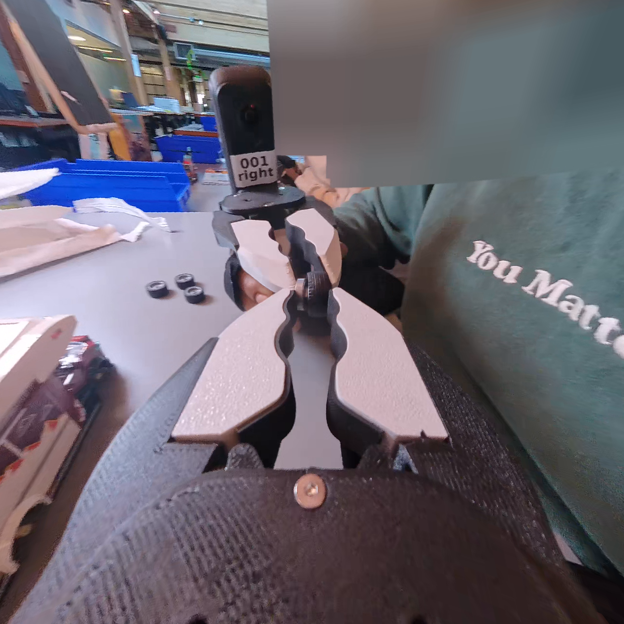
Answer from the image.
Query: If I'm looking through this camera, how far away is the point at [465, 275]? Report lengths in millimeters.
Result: 208 millimeters
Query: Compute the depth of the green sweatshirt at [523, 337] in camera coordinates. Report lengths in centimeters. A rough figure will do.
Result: 16 centimeters
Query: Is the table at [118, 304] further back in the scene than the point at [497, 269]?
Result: yes
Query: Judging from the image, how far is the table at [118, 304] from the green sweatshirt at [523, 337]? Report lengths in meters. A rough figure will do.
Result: 0.39 meters
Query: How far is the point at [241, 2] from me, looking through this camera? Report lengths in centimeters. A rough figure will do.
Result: 457 centimeters
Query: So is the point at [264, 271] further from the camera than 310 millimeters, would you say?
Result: no
